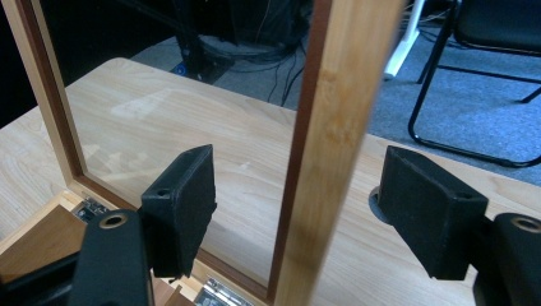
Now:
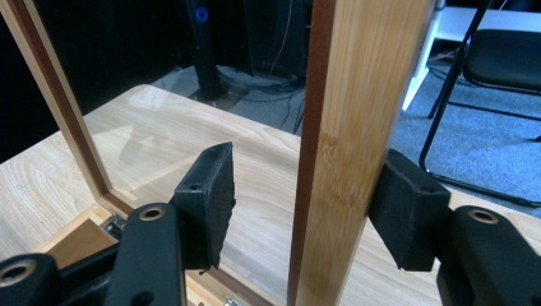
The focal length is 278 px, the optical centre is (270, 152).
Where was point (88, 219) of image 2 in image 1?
[59, 206]
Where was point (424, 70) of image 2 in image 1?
[414, 34]
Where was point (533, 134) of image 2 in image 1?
[521, 95]
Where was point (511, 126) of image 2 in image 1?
[499, 88]
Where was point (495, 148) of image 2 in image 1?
[483, 111]
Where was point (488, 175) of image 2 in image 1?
[475, 138]
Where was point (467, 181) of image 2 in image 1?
[455, 145]
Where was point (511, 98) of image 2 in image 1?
[500, 60]
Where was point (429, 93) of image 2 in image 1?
[419, 57]
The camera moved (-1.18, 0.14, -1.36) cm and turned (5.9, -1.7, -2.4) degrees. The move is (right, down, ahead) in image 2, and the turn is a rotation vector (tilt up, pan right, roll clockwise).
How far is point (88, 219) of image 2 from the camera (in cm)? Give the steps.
Same point in image 1: (59, 206)
Lens distortion: small
Without the rotation = (59, 206) rotated by (-5.9, 1.7, 2.4) degrees = (64, 226)
Disparity in x = 64 − 88 = -24 px
Pixels from centre = 64 − 270 = -206 px
Depth = (focal length × move right − pixels from centre × move ahead) / disparity = (278 × (-1.18) − (-206) × (-1.36)) / (-24) = (-328.04 − 280.16) / (-24) = -608.2 / (-24) = 25.3 cm
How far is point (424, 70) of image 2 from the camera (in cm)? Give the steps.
Same point in image 1: (414, 34)
Lens distortion: small
Without the rotation = (414, 34) rotated by (-5.9, 1.7, 2.4) degrees = (423, 71)
Disparity in x = 423 − 424 = -1 px, too small to triangulate
Depth ≈ 153.3 cm
